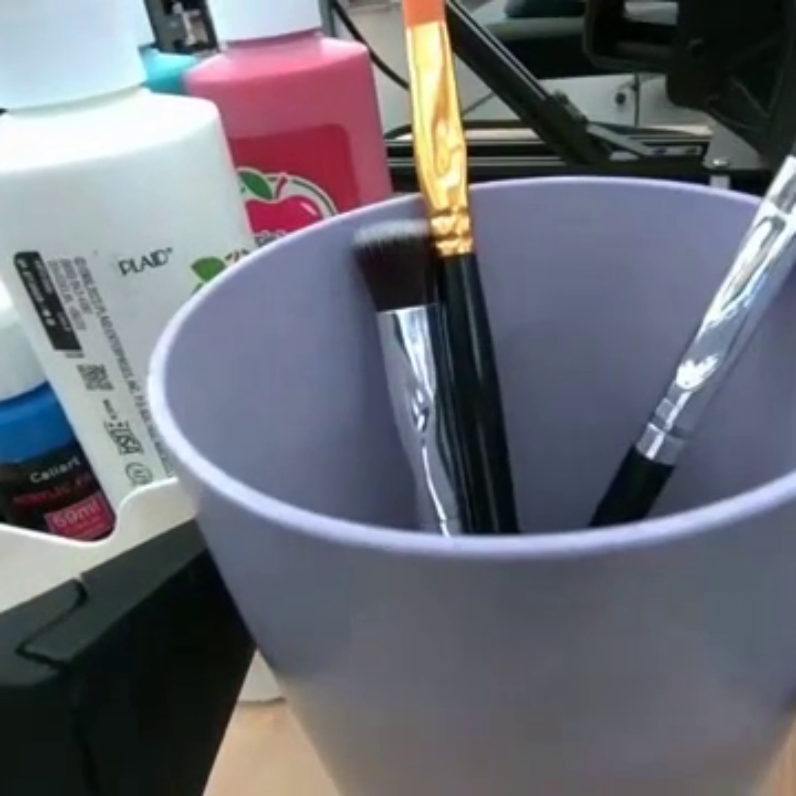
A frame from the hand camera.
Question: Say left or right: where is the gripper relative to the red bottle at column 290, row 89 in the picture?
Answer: right

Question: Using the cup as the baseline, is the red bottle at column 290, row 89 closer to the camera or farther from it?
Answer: farther

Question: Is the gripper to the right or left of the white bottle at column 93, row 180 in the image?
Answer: right

